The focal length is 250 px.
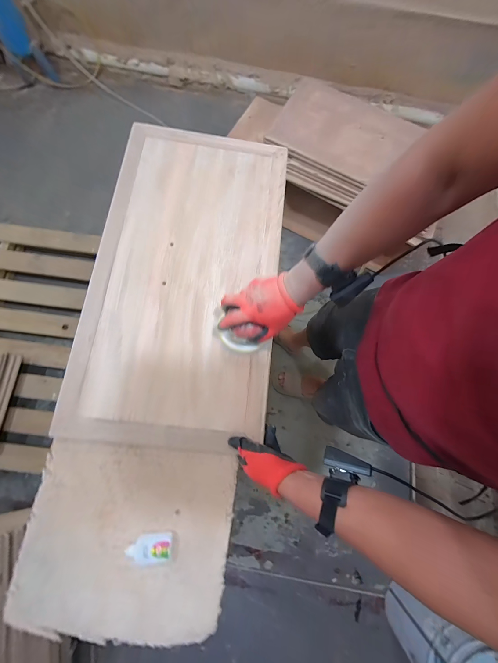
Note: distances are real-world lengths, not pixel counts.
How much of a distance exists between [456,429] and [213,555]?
453 millimetres

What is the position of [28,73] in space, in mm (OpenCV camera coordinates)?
(-1363, -1603, 1559)

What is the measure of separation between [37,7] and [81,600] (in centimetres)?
269.9

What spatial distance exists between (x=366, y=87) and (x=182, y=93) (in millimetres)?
1157

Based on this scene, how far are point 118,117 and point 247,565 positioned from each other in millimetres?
2447

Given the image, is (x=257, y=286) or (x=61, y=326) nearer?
(x=257, y=286)

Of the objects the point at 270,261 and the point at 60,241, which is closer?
the point at 270,261

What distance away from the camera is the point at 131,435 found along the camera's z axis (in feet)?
1.558

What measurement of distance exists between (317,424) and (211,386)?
0.906 m

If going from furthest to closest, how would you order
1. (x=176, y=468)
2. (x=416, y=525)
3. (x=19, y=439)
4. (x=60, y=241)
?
(x=60, y=241) > (x=19, y=439) > (x=176, y=468) > (x=416, y=525)

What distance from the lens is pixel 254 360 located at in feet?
1.735

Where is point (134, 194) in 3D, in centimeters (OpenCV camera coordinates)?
(-27.2, -32.8, 60.0)

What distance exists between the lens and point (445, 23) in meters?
1.249

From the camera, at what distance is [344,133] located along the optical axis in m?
1.023

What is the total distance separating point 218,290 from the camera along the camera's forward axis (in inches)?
21.84

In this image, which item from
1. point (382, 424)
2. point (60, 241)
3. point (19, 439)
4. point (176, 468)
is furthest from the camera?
point (60, 241)

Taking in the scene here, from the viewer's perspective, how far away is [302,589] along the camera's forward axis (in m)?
1.079

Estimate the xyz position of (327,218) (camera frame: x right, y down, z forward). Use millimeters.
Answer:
(429, -619, 1379)

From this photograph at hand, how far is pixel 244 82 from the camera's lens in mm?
1580

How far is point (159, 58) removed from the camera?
1.589 meters

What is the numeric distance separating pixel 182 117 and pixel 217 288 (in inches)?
69.89

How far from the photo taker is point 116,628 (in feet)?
1.383

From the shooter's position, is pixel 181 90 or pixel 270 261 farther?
pixel 181 90
